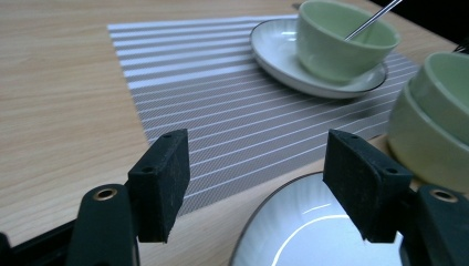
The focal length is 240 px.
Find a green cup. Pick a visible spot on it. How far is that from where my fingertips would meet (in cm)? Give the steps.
Where the fingertips would meet: at (257, 147), depth ≈ 11.2 cm
Green cup: at (336, 58), depth ≈ 26.5 cm
Ahead = object depth - fingertip depth = 26.5 - 11.2 = 15.3 cm
Right of the fingertips ≈ 10.3 cm
Down from the fingertips ≈ -9.0 cm
Total distance = sqrt(ahead^2 + right^2 + down^2) = sqrt(15.3^2 + 10.3^2 + (-9.0)^2) = 20.5 cm
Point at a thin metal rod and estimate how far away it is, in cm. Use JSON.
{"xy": [372, 20], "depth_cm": 31.2}
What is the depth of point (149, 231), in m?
0.072
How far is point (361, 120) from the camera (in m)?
0.280
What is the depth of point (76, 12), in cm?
34.6
